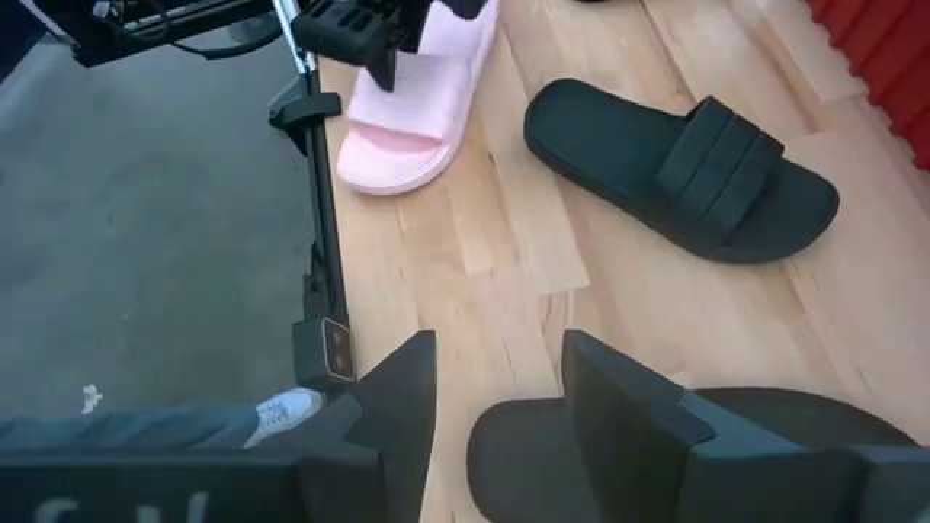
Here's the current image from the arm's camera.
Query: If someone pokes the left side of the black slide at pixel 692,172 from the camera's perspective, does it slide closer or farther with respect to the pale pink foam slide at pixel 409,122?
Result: farther
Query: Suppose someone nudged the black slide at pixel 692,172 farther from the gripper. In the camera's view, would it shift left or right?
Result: right
